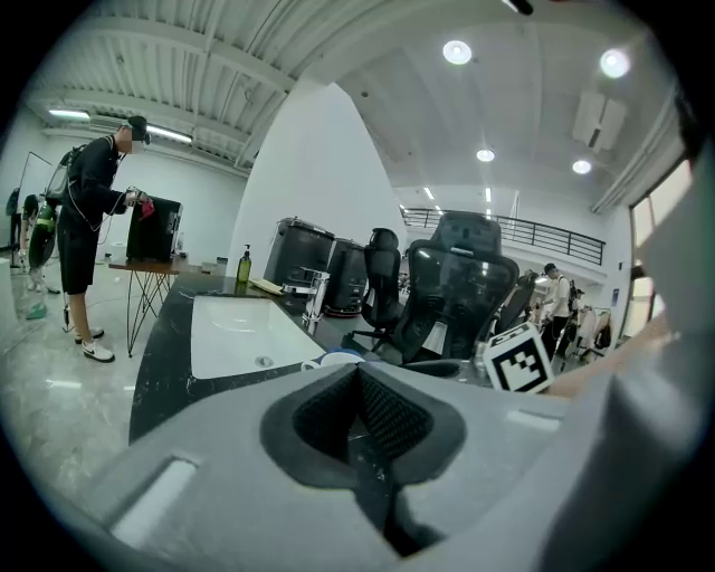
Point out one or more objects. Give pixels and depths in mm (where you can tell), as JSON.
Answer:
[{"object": "person", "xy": [95, 222]}, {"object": "soap bottle", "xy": [245, 266], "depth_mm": 725}]

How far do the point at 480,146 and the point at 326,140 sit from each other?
15.383 feet

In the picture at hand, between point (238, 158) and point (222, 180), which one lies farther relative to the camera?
point (222, 180)

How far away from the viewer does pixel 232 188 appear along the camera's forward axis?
11.201 ft

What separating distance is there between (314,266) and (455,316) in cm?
138.1

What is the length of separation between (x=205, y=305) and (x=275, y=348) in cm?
29.0

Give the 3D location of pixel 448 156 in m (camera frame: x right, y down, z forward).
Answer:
(2.860, -4.035, 4.202)

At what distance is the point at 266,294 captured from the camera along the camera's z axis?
0.696 meters

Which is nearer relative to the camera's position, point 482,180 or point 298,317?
point 298,317

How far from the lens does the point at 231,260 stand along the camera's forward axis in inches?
43.29

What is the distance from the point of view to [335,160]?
85.00 inches

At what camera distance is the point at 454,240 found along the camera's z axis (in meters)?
0.677

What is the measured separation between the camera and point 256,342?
0.547 meters

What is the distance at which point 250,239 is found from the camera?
1.149 m

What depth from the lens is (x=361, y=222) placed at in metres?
2.952

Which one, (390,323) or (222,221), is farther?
(222,221)

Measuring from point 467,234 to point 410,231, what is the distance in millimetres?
6571

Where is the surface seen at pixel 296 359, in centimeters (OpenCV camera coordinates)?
(-19.4, 23.7, 49.0)
